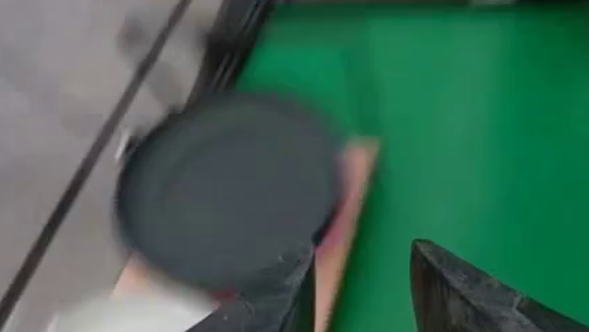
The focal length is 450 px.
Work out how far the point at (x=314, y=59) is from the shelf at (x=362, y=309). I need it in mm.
302

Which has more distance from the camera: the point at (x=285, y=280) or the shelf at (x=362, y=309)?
shelf at (x=362, y=309)

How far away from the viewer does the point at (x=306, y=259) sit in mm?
93

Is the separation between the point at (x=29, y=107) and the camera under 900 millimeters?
Nope

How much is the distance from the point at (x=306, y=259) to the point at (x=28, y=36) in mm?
2740

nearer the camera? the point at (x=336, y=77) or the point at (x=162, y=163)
point at (x=162, y=163)

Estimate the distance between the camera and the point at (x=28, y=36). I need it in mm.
2377

